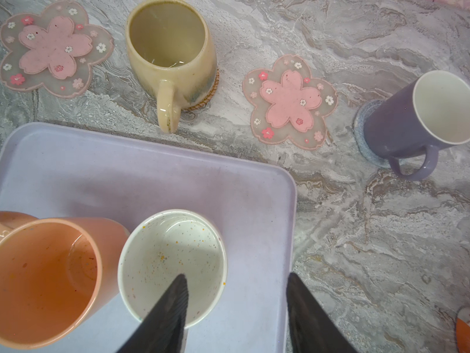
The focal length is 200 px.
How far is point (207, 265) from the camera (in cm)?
24.7
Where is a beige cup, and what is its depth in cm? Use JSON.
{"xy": [170, 47], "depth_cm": 25.4}
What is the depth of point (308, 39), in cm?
34.3
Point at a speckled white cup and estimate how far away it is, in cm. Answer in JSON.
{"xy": [174, 244], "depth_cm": 24.9}
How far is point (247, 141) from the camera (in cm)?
29.6
